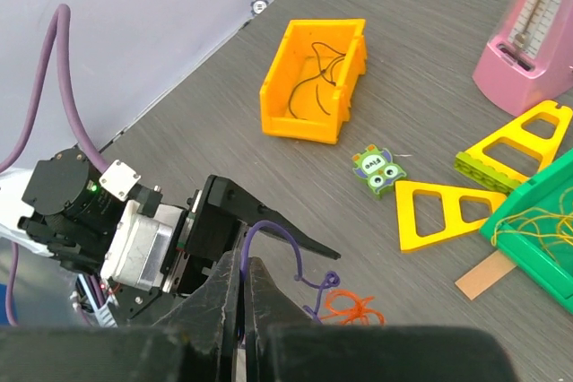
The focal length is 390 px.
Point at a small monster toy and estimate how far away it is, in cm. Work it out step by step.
Pixel: (378, 170)
Endpoints: (362, 180), (392, 157)
Size in pixels = sqrt((392 - 362)**2 + (180 - 157)**2) = 38 px
Physical size ~ 5.1 cm
Depth = focal length * physical size / size in pixels = 390 * 5.1 / 38 = 52.3 cm
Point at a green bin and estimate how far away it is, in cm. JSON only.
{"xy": [542, 264], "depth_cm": 39.6}
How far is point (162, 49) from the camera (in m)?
0.77
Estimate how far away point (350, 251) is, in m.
0.52
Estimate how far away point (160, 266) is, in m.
0.25
